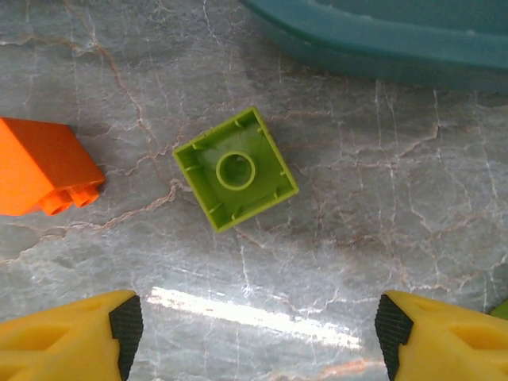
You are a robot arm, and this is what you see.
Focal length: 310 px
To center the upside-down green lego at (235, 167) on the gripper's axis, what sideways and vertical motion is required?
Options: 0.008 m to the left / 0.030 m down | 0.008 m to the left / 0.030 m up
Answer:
0.008 m to the left / 0.030 m up
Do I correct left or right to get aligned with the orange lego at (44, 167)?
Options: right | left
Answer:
left
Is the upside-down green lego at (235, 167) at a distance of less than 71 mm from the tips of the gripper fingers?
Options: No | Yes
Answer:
Yes
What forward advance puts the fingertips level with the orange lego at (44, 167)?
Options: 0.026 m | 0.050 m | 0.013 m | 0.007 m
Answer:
0.026 m
